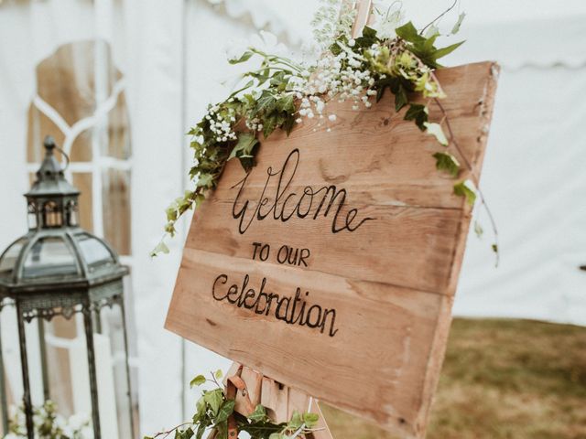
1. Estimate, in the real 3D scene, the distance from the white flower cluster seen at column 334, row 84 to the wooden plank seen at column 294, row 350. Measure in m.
0.533
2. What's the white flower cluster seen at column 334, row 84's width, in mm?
154
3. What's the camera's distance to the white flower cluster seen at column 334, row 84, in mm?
1395
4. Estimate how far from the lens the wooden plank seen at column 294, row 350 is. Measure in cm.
139.5
